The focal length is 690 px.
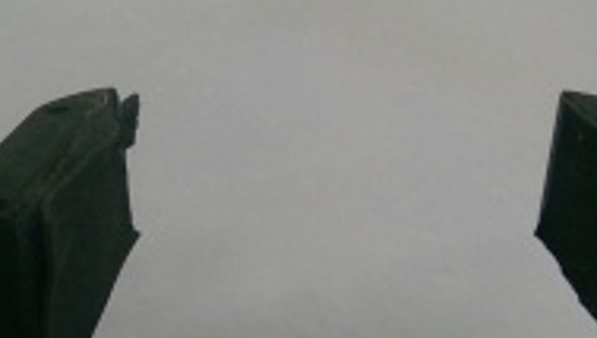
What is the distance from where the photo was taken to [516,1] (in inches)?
10.10

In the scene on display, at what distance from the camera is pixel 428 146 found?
0.628 feet

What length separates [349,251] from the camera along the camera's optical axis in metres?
0.162

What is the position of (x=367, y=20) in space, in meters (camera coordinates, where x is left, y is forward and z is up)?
(-0.024, 0.232, 0.050)

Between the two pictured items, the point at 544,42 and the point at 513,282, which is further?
the point at 544,42

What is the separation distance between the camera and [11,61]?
19.2 centimetres

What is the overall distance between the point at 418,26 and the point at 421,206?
0.084 metres

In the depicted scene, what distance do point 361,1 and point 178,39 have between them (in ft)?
0.225

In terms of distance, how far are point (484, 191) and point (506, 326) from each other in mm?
42

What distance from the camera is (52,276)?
77 mm

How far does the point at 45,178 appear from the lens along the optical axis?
80 millimetres

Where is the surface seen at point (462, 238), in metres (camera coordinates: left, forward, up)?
(-0.041, 0.169, -0.017)

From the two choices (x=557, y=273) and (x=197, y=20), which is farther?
(x=197, y=20)

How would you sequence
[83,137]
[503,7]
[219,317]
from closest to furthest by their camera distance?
[83,137] < [219,317] < [503,7]

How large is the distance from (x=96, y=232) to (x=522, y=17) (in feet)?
0.658

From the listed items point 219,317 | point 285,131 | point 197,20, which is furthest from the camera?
point 197,20

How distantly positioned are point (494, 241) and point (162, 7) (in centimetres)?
12.7

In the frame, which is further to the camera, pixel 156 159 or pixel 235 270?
pixel 156 159

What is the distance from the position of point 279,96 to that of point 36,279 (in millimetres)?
129

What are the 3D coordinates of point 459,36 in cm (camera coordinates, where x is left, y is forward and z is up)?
(-5.5, 23.4, 4.5)

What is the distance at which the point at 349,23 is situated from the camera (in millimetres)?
230

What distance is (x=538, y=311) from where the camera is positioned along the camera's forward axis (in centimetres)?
15.7

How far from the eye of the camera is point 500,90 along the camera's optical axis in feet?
0.707
